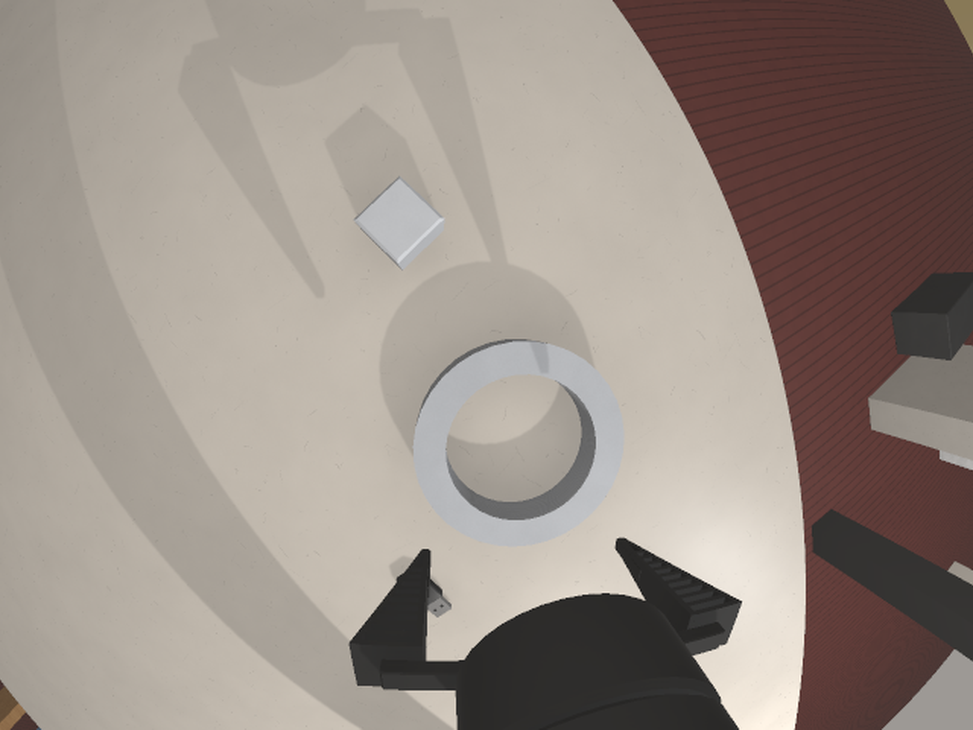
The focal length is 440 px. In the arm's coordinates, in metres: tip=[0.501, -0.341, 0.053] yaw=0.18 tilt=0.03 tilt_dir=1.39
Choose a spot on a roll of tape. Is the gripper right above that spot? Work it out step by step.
Roll of tape: at (548, 505)
Where the gripper would land: (504, 491)
Gap right in the picture ≈ 0.022 m
Gap up in the picture ≈ -0.003 m
Picture right, in the arm's axes = (cos(yaw), sin(yaw)) = (cos(0.18), sin(0.18)) = (0.984, 0.179)
Picture up, in the arm's axes = (-sin(yaw), cos(yaw)) = (-0.179, 0.984)
Move = gap right · picture right + gap up · picture up = 0.022 · (0.984, 0.179) + (-0.003) · (-0.179, 0.984) = (0.022, 0.001) m
Target = tip + move = (0.501, -0.341) + (0.022, 0.001) = (0.523, -0.340) m
Length of the move = √(0.022² + 0.001²) = 0.022 m
Lined up (within 0.02 m)? 0.022 ≥ 0.02, so no
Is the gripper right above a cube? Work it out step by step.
Cube: at (400, 222)
Where the gripper would land: (504, 491)
Gap right in the picture ≈ -0.054 m
Gap up in the picture ≈ 0.140 m
Picture right, in the arm's axes = (cos(yaw), sin(yaw)) = (cos(0.18), sin(0.18)) = (0.984, 0.179)
Picture up, in the arm's axes = (-sin(yaw), cos(yaw)) = (-0.179, 0.984)
Move = gap right · picture right + gap up · picture up = -0.054 · (0.984, 0.179) + 0.140 · (-0.179, 0.984) = (-0.078, 0.128) m
Target = tip + move = (0.501, -0.341) + (-0.078, 0.128) = (0.423, -0.213) m
Length of the move = √((-0.078)² + 0.128²) = 0.150 m
Lined up (within 0.02 m)? 0.150 ≥ 0.02, so no
